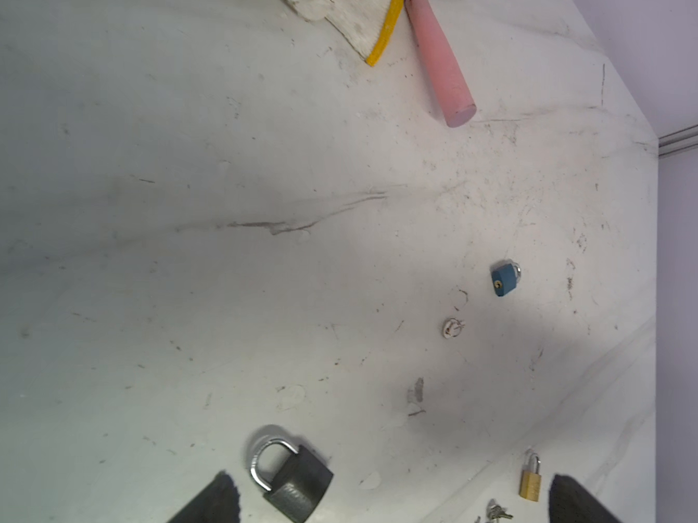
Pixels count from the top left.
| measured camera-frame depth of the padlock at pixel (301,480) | 0.20 m. |
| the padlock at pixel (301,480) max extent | 0.05 m. |
